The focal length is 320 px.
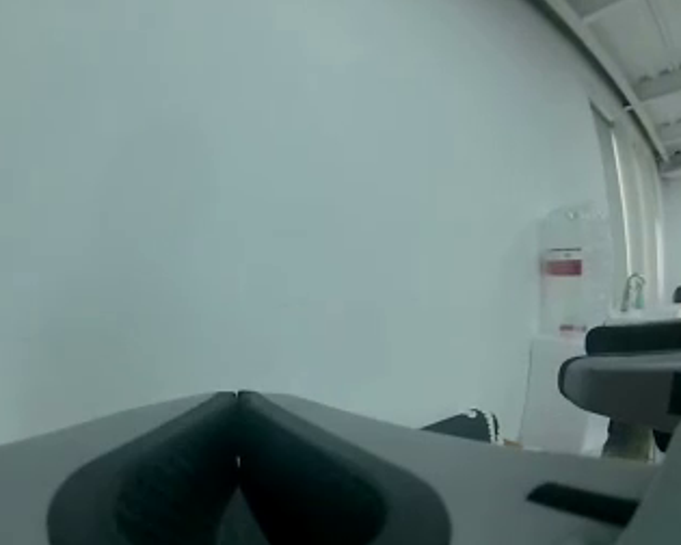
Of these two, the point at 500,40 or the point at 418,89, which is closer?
the point at 418,89

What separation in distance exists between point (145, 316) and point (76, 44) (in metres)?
0.602

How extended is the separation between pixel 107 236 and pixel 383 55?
0.931 meters

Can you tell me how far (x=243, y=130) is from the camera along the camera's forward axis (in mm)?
649

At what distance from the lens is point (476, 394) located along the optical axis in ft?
3.763

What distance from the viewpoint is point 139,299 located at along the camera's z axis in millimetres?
537

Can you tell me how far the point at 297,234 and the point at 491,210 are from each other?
2.605 ft

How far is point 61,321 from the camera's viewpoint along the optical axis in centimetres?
45.1

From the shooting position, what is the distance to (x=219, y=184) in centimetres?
62.2

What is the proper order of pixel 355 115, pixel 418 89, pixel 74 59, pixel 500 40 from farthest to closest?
pixel 500 40, pixel 418 89, pixel 355 115, pixel 74 59

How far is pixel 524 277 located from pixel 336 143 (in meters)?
0.973

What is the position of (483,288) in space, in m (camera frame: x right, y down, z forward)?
(0.484, 0.060, 1.143)

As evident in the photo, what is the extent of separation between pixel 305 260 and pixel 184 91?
0.463 meters

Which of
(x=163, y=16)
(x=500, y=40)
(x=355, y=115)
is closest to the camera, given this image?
(x=163, y=16)

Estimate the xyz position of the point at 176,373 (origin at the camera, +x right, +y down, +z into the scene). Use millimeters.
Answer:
(-310, 209, 581)

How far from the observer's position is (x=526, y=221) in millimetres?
1341

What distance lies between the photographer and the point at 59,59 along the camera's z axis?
0.406 m

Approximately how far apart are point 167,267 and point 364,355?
0.526 metres

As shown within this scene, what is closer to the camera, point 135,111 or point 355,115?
point 135,111

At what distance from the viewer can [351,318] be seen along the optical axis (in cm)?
82.1

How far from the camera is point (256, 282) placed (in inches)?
26.62

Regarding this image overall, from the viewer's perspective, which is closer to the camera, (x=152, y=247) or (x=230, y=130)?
(x=152, y=247)

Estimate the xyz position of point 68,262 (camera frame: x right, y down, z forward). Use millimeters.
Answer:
(-483, -5, 455)
